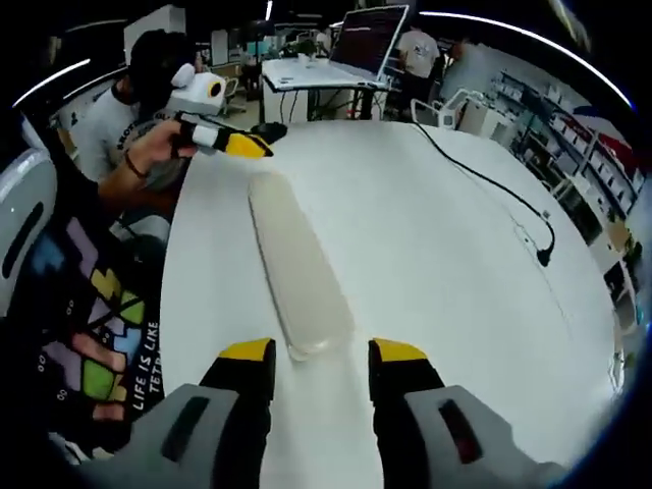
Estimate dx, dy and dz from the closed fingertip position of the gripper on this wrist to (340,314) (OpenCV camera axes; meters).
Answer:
(0.002, 0.000, 0.037)

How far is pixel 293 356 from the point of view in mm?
159

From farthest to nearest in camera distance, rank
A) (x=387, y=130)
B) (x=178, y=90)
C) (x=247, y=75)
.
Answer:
(x=247, y=75) > (x=387, y=130) > (x=178, y=90)

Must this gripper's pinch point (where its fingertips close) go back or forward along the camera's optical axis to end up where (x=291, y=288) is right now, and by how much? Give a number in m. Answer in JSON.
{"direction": "forward", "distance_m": 0.049}

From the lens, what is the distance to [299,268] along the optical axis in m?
0.191

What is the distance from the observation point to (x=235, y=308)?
0.186m

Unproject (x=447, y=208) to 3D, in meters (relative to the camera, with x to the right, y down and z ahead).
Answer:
(0.199, -0.058, 0.298)

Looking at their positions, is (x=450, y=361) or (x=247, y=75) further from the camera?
(x=247, y=75)

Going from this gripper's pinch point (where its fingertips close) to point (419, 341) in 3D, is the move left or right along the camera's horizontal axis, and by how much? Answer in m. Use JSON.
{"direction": "right", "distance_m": 0.079}

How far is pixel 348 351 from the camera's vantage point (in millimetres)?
168

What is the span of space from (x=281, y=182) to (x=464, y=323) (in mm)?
281

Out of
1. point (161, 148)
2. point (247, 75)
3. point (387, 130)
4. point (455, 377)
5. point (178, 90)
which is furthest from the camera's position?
point (247, 75)

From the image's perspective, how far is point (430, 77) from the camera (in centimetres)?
166.2

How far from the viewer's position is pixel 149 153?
0.229 meters

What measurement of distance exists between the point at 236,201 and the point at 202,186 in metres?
0.084

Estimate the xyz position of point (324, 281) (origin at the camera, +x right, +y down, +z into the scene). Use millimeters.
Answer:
(1, 32, 183)

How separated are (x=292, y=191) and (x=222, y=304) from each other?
16.2cm

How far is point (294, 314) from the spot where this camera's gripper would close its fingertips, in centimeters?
4.9

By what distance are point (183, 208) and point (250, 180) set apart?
0.111 metres

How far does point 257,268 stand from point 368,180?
0.216 m

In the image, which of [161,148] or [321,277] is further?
[161,148]

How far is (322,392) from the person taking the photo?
14.4cm

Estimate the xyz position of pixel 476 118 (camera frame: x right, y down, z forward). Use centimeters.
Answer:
(206.2, -170.1, 196.2)

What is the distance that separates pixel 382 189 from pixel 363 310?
0.632ft

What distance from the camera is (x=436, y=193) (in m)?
0.321

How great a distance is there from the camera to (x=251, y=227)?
249mm
